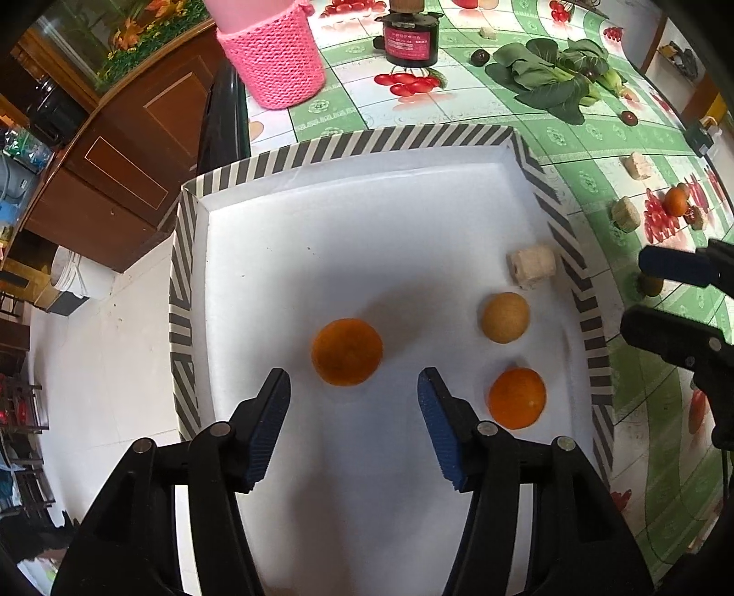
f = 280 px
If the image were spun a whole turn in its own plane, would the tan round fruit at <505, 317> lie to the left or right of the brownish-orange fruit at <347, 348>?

right

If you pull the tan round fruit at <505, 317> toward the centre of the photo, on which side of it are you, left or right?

left

